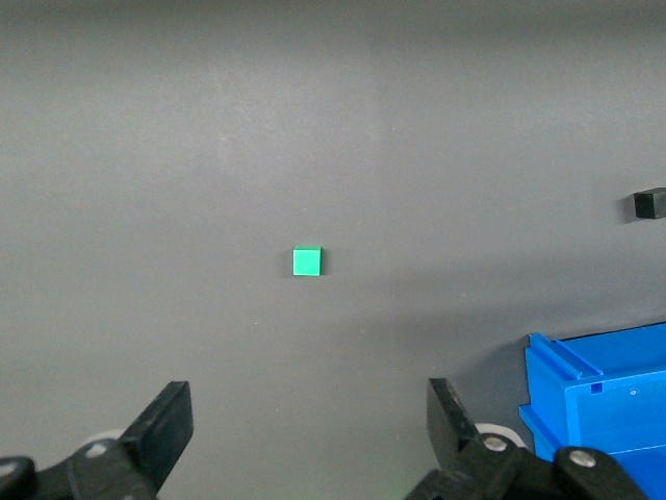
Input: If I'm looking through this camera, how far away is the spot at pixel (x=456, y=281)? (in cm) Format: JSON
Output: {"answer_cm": 58.5}
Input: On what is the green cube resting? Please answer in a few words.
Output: On a flat grey surface
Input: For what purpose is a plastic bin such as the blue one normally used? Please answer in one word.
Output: Storage
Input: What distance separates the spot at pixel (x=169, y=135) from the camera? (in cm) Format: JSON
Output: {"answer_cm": 55.2}
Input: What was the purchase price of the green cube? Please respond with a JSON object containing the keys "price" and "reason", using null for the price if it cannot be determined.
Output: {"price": null, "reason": "The price cannot be determined from the photo."}
